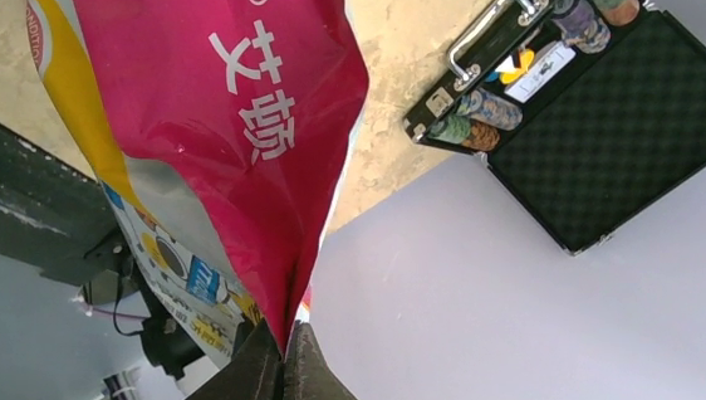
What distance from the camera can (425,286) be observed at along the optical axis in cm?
86.1

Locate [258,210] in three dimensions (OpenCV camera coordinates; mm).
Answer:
(-25, 3, 139)

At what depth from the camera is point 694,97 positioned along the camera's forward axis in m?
0.73

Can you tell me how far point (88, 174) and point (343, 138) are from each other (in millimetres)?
396

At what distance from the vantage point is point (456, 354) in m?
0.82

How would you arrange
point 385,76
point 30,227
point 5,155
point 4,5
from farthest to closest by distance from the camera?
point 385,76 > point 30,227 > point 5,155 > point 4,5

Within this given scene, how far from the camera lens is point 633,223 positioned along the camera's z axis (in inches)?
33.15

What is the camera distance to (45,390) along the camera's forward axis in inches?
29.75

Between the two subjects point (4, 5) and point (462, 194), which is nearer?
point (4, 5)

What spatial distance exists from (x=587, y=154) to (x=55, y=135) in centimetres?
68.8

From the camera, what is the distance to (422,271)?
2.850ft

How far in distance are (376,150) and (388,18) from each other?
234 millimetres

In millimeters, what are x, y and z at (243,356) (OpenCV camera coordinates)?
(-22, 32, 106)

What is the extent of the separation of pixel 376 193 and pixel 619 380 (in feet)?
1.46

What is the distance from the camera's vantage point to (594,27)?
0.70 meters

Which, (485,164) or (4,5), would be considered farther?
(485,164)

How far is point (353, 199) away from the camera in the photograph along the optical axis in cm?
83.3

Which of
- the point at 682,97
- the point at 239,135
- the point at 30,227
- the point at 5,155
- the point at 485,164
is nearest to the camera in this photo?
the point at 239,135

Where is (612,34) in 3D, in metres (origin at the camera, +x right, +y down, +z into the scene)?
(0.338, -0.215, 0.744)

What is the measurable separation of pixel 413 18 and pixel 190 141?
1.496 ft

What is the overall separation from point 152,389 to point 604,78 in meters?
0.85

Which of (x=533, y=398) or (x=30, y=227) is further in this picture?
(x=533, y=398)

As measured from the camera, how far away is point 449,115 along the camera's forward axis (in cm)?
68.3
